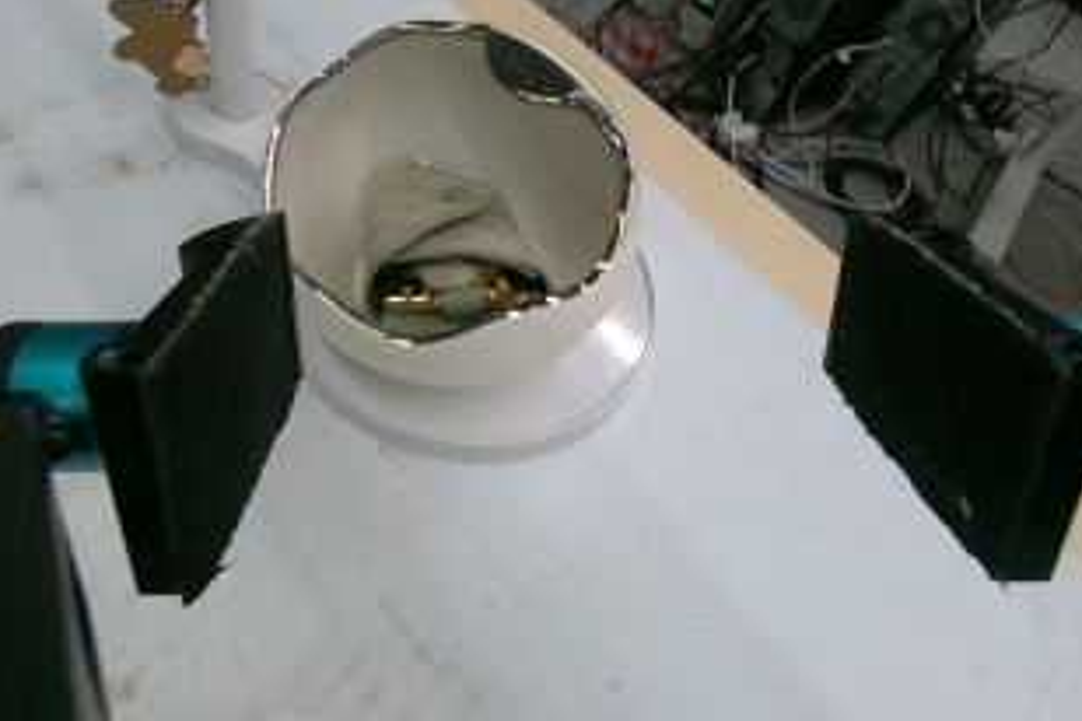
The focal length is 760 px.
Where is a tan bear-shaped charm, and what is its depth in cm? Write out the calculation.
Location: (162, 47)
Edges: (117, 45), (197, 45)
Span in the image = 197 - 117 = 80 px
Real span ≈ 3.6 cm
Depth = focal length · real span / span in the image = 760 · 3.6 / 80 = 34.2 cm
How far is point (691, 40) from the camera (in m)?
1.629
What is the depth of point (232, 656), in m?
0.241
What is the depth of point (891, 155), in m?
1.505
